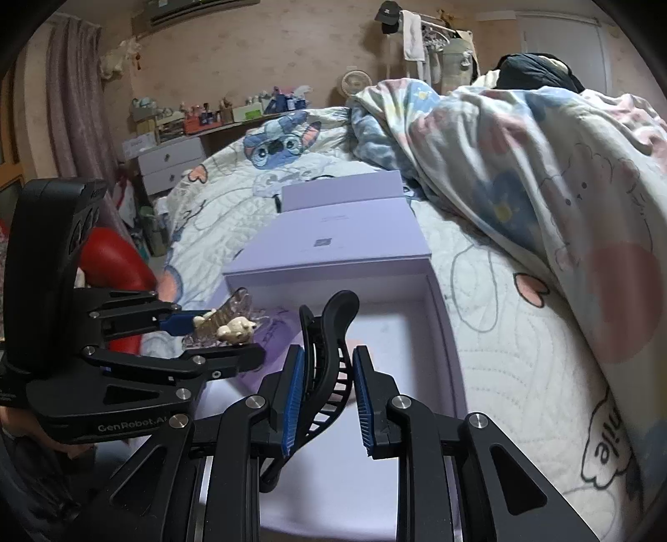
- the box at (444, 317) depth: 180 mm
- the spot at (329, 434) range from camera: 173 mm
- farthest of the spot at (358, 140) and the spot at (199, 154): the spot at (199, 154)
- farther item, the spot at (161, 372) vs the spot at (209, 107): the spot at (209, 107)
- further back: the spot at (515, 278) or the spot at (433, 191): the spot at (433, 191)
